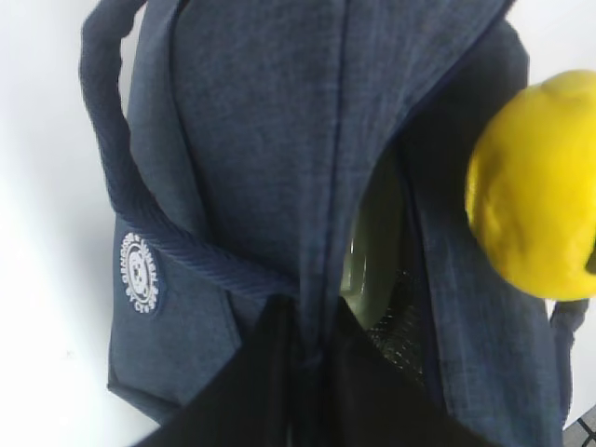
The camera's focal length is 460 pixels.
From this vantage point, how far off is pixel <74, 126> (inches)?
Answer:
around 8.6 in
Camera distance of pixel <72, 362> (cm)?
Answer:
around 21.9 cm
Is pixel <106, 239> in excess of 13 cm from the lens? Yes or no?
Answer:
yes
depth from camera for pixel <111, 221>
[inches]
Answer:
around 8.8 in
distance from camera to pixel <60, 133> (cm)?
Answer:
around 21.6 cm
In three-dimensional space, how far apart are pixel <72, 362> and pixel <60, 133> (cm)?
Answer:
around 10.8 cm
